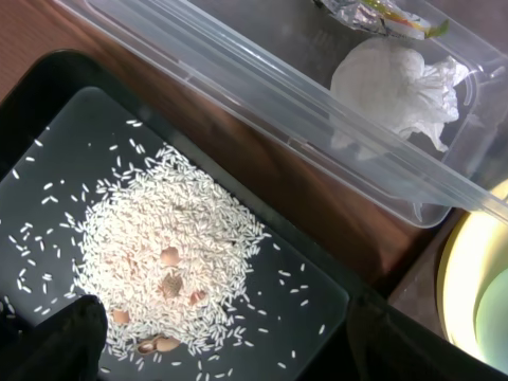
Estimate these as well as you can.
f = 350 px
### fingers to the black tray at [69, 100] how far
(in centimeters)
20.3 cm

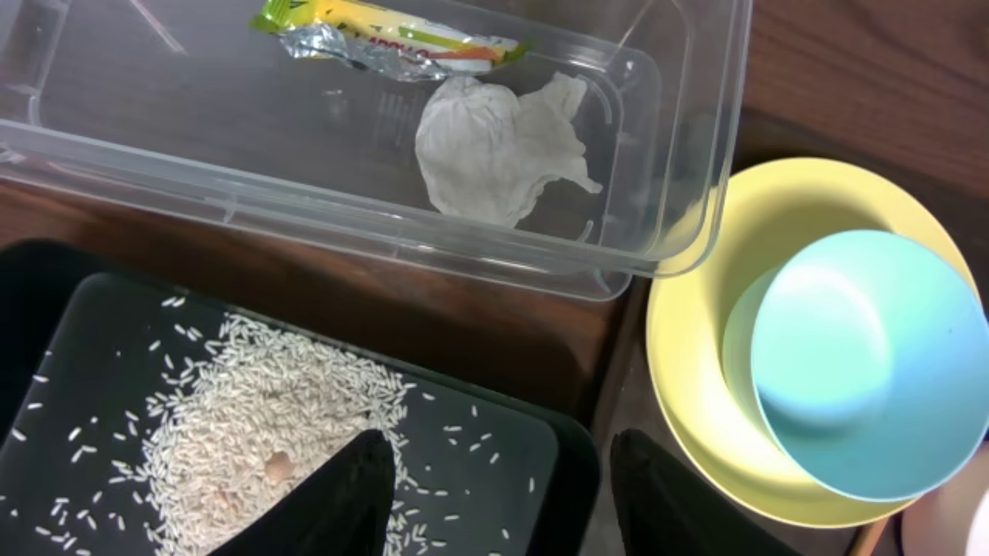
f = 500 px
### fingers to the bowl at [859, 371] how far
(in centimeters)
26.4 cm

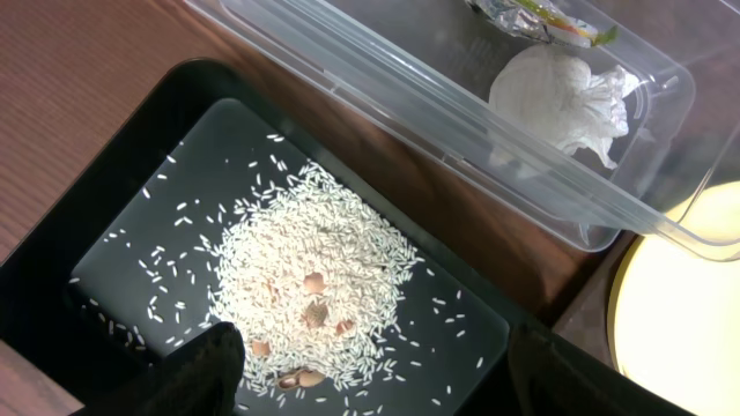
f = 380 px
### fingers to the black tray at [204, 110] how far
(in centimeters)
20.3 cm

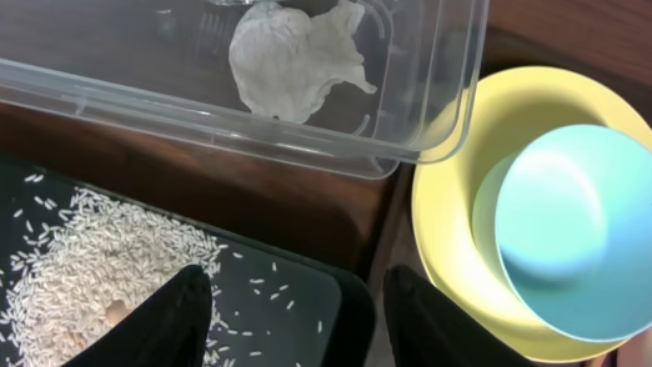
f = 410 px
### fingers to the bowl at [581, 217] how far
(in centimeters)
26.7 cm

